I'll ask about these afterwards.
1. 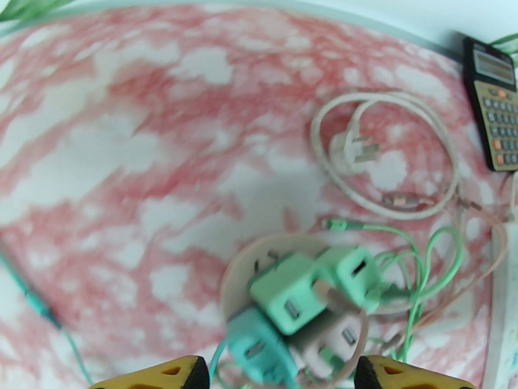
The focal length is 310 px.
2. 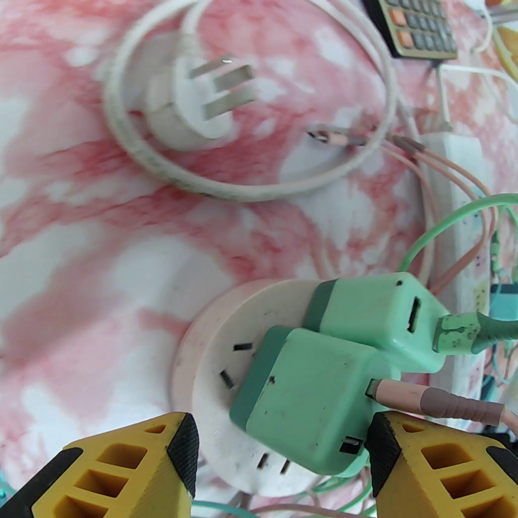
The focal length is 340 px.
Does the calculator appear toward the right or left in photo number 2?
right
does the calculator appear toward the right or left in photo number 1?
right
